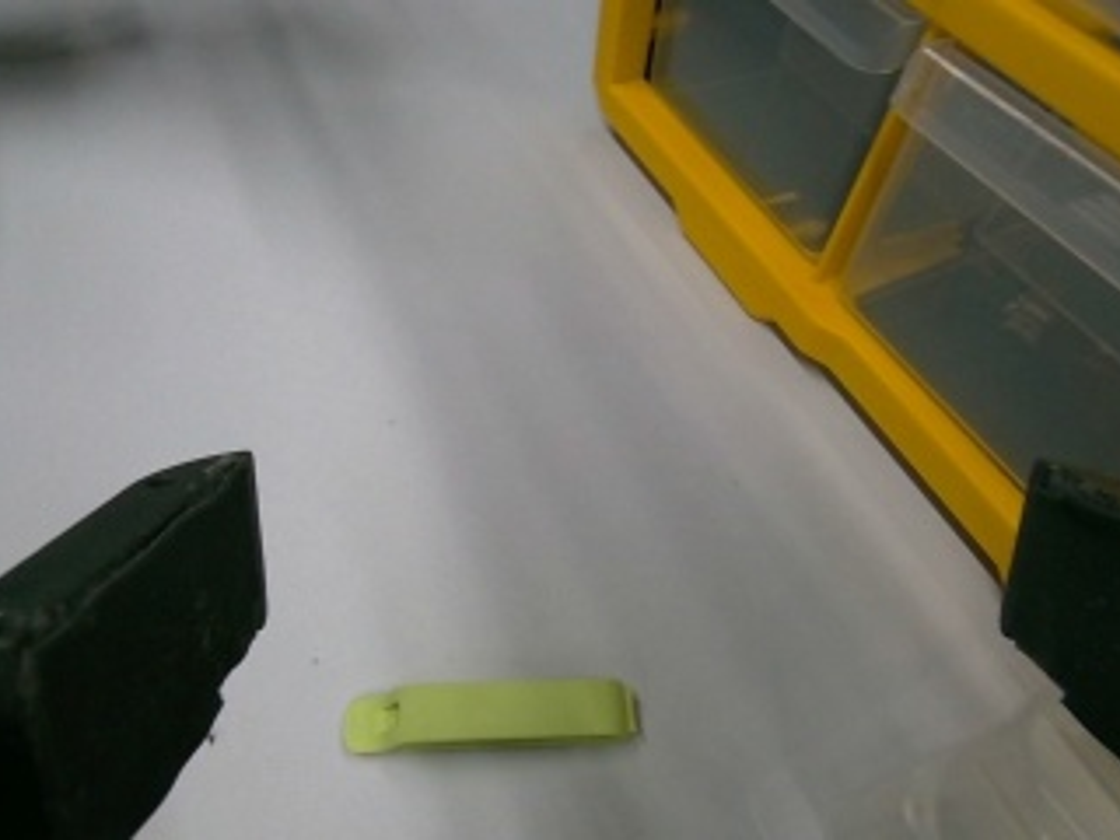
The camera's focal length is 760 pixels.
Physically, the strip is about 7 cm in length.
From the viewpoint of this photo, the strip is 17 cm away.
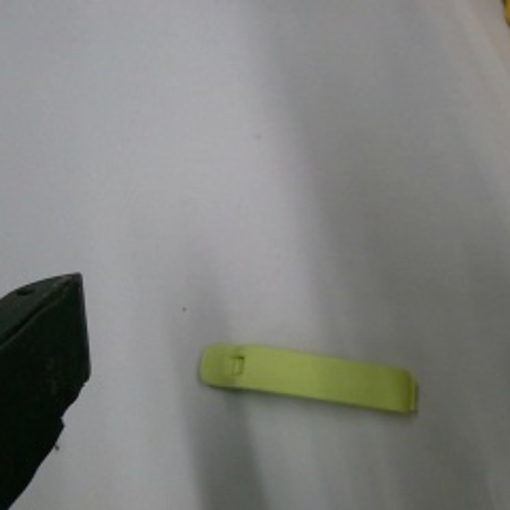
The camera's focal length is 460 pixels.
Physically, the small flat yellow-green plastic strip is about 7 cm in length.
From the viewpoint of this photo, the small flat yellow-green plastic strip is 14 cm away.
